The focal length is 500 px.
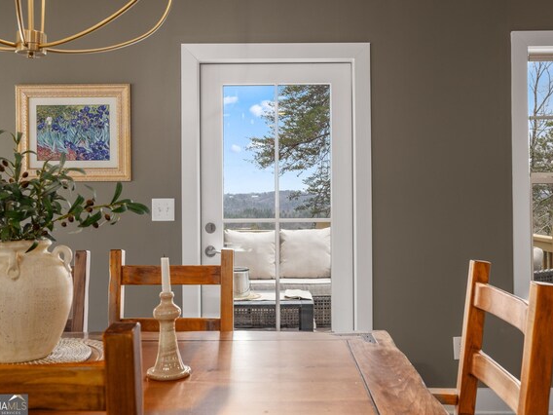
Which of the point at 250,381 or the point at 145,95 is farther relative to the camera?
the point at 145,95

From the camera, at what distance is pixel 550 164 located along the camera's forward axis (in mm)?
2809

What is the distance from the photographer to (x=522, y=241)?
8.77 feet

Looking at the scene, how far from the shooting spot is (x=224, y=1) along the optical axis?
2723 mm

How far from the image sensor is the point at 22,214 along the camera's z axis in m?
1.08

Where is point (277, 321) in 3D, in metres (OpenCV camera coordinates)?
(0.01, 0.64, 2.79)

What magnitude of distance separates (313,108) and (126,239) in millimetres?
1264

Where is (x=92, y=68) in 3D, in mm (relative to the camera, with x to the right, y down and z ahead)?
(-1005, -756, 2727)

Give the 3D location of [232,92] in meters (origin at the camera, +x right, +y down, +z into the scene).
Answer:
(-0.25, -0.65, 2.81)

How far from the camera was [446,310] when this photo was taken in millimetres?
2692

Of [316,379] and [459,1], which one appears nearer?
[316,379]

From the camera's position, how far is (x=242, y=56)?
107 inches

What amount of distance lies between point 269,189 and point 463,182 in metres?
1.06

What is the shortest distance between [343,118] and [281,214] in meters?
0.64

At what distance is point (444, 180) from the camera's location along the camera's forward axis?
8.90 ft

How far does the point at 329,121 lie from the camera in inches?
111

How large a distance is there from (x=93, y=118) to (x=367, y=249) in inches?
64.6

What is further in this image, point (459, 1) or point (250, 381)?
point (459, 1)

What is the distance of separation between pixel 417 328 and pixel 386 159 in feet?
3.05

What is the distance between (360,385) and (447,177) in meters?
1.83

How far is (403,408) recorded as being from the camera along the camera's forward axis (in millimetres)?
997
